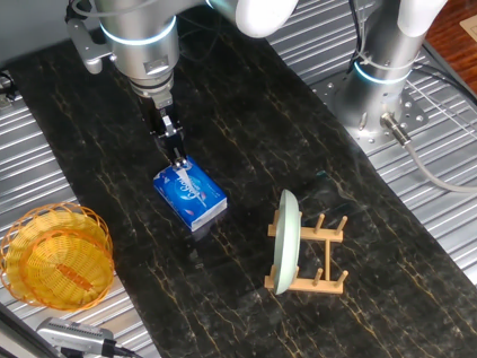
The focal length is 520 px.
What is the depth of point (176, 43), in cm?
73.6
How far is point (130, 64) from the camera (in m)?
0.717
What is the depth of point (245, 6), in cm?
61.3
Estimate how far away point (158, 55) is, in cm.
71.1
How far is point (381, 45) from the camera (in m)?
1.000
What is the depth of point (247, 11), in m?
0.615
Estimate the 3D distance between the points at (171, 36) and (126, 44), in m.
0.064
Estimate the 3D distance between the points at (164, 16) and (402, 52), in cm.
52.8
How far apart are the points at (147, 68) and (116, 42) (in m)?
0.054
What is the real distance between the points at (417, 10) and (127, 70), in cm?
51.2
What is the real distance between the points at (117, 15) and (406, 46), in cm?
58.5
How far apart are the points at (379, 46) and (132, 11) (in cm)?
54.7
